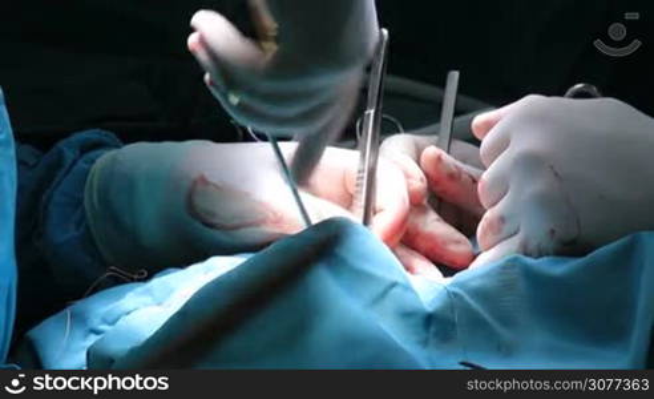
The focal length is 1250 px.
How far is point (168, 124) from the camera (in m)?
0.91
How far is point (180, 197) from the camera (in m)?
0.82
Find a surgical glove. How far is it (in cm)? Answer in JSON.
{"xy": [218, 200], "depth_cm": 81.5}
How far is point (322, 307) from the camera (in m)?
0.70
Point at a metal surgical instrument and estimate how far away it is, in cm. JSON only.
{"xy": [371, 134], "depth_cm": 80.9}
